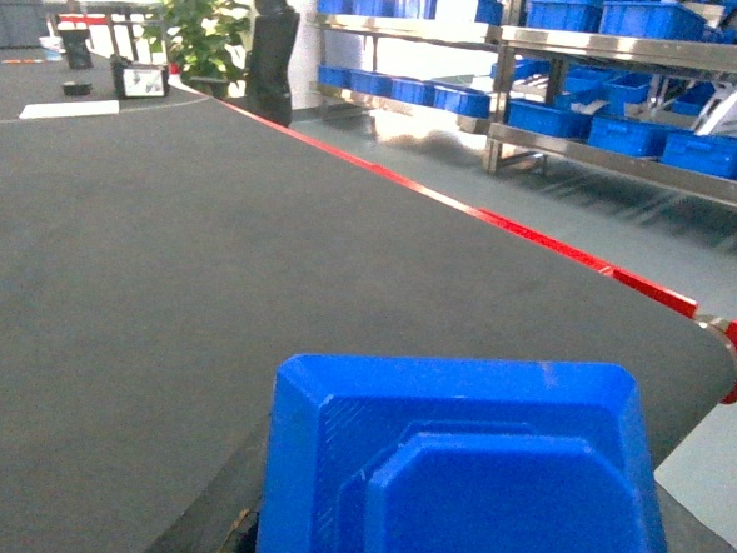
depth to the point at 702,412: 445 mm
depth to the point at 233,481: 72 mm
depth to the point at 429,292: 558 mm
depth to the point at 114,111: 1302 mm
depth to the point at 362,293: 553 mm
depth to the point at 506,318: 514 mm
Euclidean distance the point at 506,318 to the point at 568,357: 77 mm
